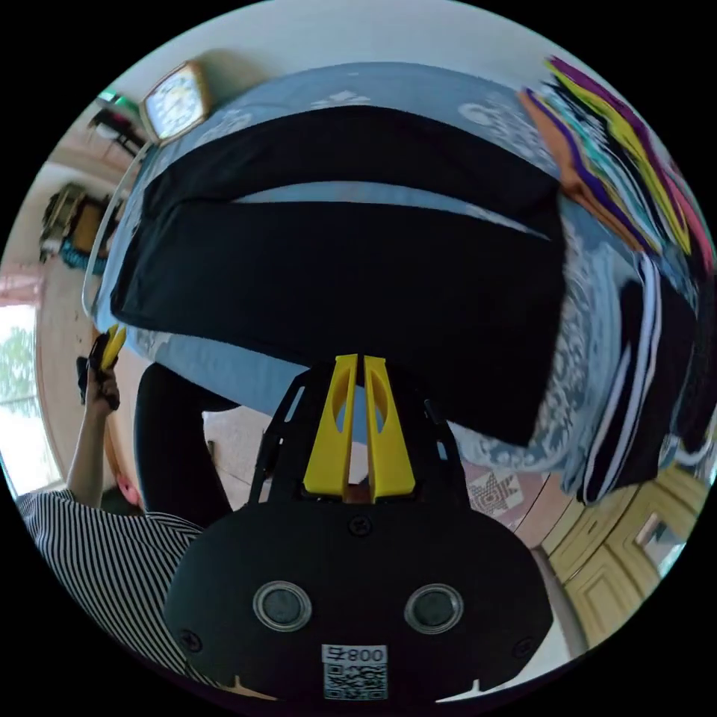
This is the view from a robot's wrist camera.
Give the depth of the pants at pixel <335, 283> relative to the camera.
around 27.4 cm
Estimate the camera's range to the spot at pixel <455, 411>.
around 26.3 cm
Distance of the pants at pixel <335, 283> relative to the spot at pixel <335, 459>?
around 25.4 cm
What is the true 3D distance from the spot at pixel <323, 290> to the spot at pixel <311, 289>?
around 1.8 cm
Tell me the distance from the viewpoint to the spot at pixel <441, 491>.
around 5.8 cm
